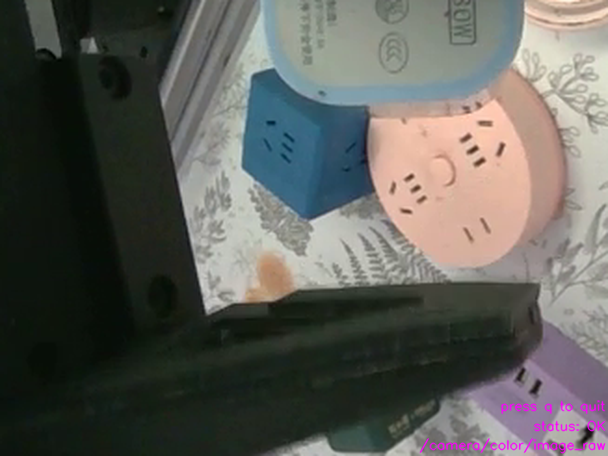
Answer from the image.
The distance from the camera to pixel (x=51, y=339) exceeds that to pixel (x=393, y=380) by 1.7 inches.
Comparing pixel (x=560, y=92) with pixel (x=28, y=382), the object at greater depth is pixel (x=560, y=92).
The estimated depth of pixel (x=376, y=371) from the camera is 3.6 inches.
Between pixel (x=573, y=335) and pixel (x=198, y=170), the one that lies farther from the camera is pixel (x=198, y=170).
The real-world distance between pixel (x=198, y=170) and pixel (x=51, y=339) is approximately 18.8 inches.
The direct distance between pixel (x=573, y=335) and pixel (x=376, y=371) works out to 13.0 inches.
